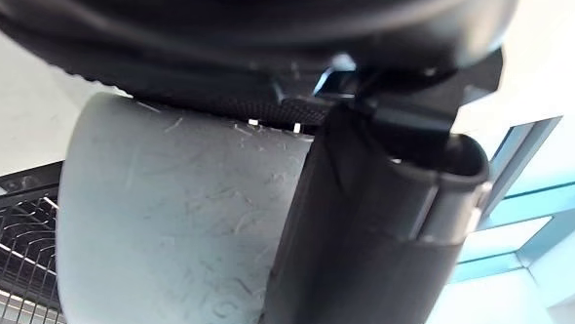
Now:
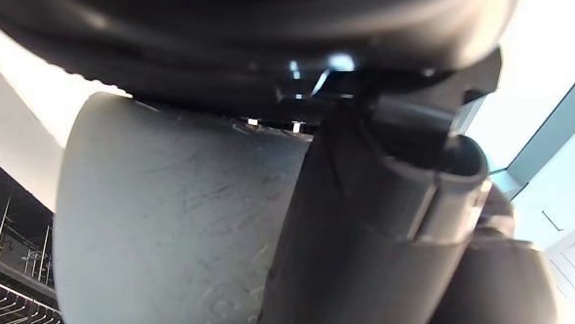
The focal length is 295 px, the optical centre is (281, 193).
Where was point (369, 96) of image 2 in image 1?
on the gripper
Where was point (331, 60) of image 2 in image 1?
on the gripper
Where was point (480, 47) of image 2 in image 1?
on the gripper
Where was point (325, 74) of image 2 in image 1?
on the gripper
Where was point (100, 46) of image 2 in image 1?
on the gripper
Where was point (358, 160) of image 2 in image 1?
on the gripper
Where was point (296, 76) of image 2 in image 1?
on the gripper
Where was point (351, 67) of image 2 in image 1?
on the gripper
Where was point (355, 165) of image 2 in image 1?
on the gripper
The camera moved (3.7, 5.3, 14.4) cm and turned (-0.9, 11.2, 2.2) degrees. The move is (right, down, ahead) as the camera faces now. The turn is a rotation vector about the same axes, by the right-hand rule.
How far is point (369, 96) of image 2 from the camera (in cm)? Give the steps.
Match in image 1: it moves with the camera, so can't triangulate
Estimated depth ≈ 5.5 cm
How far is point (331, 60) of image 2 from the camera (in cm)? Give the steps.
Match in image 1: it moves with the camera, so can't triangulate
Estimated depth ≈ 5.4 cm
